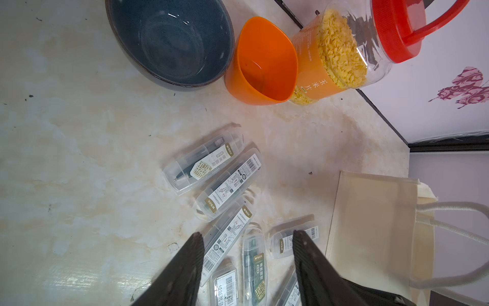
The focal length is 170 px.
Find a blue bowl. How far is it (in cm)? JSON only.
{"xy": [175, 36], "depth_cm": 24.8}
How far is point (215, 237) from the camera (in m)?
0.26
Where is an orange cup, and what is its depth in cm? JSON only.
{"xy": [260, 78], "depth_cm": 33.3}
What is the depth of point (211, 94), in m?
0.28
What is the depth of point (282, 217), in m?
0.35
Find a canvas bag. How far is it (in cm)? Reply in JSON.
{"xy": [381, 241], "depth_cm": 33.4}
